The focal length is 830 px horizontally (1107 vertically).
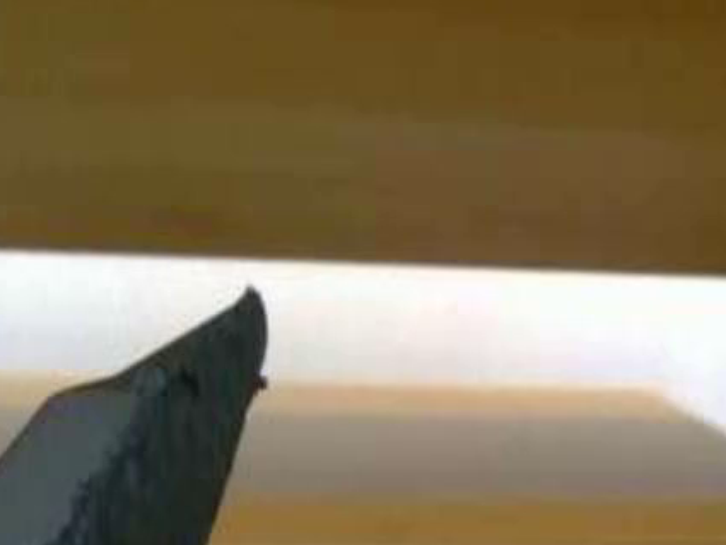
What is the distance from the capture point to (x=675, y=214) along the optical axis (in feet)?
1.724

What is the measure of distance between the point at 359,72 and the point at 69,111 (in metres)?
0.185

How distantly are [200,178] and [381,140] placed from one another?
11.7cm

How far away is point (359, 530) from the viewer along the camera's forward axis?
0.356 metres

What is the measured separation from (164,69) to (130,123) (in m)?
0.035

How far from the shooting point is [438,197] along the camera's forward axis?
21.45 inches

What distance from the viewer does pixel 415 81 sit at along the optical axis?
0.540 m

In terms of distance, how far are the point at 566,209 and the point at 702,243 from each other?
95 mm

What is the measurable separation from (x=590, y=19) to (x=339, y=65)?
0.533 feet

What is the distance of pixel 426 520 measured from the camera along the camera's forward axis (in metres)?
0.354

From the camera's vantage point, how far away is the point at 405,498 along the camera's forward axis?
360 mm

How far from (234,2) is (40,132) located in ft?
0.459

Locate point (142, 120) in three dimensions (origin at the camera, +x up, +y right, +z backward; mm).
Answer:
(72, -134, -571)

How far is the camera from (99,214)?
1.906 feet

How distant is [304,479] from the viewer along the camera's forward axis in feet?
1.272

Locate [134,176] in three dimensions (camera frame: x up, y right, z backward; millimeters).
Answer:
(46, -141, -577)

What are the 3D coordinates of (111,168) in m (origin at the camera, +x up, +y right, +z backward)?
(0.049, -0.154, -0.577)

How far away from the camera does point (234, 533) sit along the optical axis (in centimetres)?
36.0
